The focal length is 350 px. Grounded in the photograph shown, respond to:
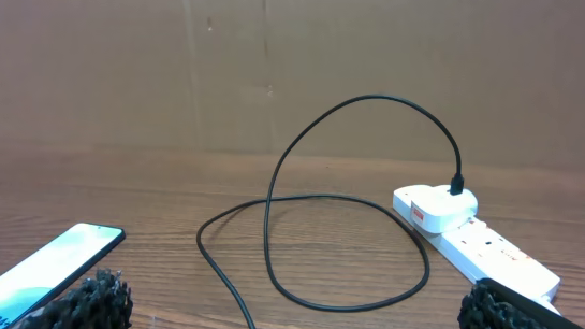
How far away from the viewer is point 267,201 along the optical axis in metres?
0.449

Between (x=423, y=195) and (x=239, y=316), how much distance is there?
0.236m

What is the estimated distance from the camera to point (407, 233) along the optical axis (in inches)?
16.43

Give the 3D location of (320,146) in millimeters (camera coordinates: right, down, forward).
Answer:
(51, -32, 637)

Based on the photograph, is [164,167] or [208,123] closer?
[164,167]

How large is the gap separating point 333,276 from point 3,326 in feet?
0.984

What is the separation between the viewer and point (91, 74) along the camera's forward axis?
0.674 meters

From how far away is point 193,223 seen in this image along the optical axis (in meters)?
0.459

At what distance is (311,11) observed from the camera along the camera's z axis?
0.552 m

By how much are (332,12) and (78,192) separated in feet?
1.591

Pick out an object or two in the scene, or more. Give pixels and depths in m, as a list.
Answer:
- socket (479,243): 0.355 m

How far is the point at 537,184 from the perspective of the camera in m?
0.516

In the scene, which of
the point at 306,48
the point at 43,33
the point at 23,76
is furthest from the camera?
the point at 23,76

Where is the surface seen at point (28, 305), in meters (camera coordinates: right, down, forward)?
(-0.247, 0.132, 0.330)

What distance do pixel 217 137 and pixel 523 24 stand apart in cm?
53.5

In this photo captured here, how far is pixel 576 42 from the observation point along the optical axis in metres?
0.493

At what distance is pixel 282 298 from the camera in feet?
1.097

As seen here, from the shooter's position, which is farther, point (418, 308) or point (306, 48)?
point (306, 48)
